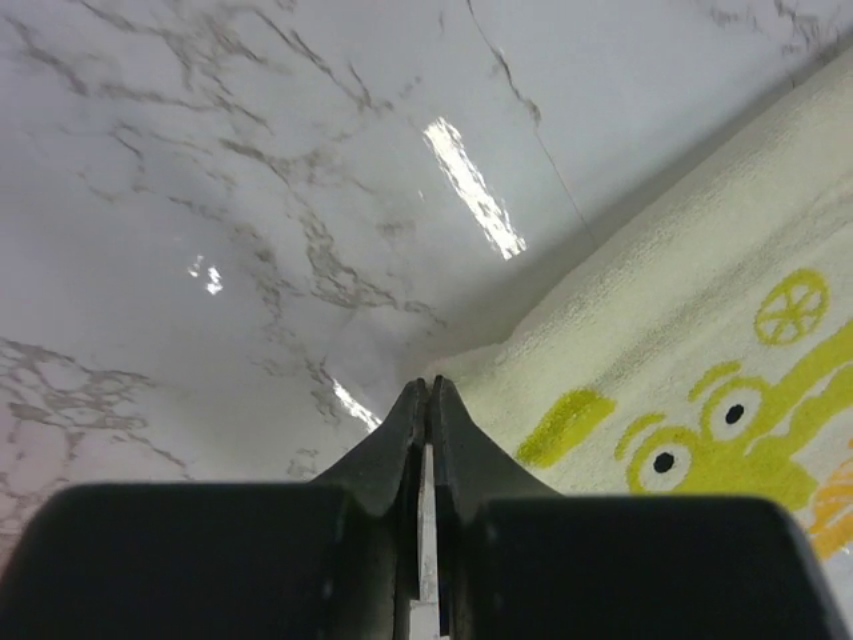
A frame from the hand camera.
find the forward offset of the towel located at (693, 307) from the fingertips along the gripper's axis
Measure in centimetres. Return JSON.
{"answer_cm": 4.0}
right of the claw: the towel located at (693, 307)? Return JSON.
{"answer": true}
